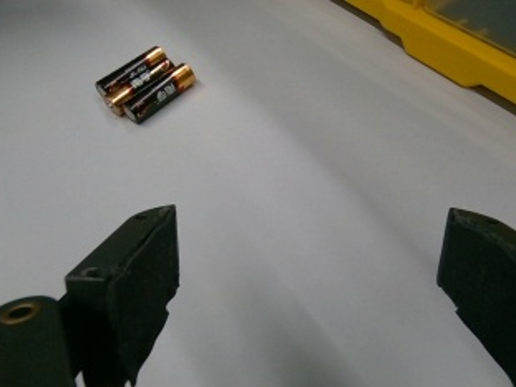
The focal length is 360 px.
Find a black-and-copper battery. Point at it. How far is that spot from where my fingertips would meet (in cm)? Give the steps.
Where the fingertips would meet: at (302, 220), depth ≈ 11.2 cm
Black-and-copper battery: at (155, 95), depth ≈ 22.3 cm
Forward = object depth - fingertip depth = 22.3 - 11.2 = 11.1 cm
Right of the fingertips ≈ -8.2 cm
Down from the fingertips ≈ -7.1 cm
Distance = √(forward² + right² + down²) = √(11.1² + (-8.2)² + (-7.1)²) = 15.5 cm
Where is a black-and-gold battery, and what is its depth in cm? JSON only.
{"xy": [116, 98], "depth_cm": 21.8}
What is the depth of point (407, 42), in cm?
25.0
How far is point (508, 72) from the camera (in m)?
0.21
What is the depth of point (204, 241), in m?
0.18
